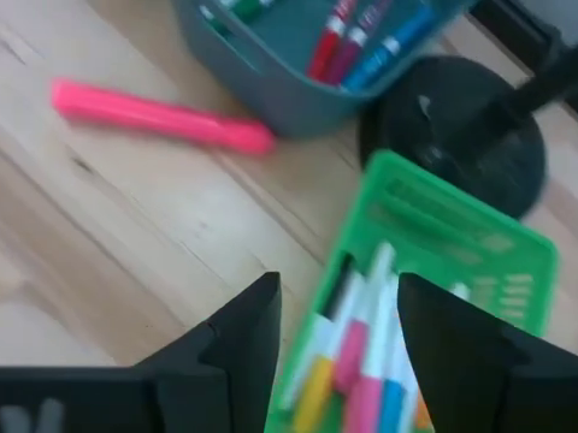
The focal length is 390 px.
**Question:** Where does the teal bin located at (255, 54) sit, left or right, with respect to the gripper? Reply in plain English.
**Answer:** I'd say left.

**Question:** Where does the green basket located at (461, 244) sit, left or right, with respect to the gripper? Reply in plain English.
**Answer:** I'd say right.

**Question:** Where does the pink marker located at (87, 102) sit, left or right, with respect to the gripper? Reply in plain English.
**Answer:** I'd say left.

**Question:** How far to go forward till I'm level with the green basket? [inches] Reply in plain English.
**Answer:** That'd be 4.8 in.

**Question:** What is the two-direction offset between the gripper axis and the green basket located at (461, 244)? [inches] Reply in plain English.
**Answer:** The gripper should go 3.3 in to the right and 1.7 in down.

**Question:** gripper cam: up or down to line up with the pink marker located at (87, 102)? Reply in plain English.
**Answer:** Looks like up.

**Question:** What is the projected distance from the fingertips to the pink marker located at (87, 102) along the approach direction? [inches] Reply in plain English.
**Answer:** 4.7 in from the fingertips.

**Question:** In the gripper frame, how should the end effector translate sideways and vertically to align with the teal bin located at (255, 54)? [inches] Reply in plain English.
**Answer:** Aligning the claw with the teal bin located at (255, 54) in the gripper's frame takes 1.3 in to the left and 2.5 in up.

